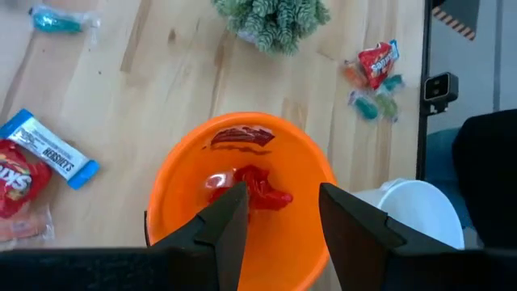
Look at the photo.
Seen by the camera, which item is not farther left, the red candy packet near [26, 176] or the spiky green plant near [279, 21]? the spiky green plant
In image coordinates where x increases rightward, what sign, negative or positive, does the horizontal displacement from the red candy packet near [26, 176] to the spiky green plant near [279, 21] have? positive
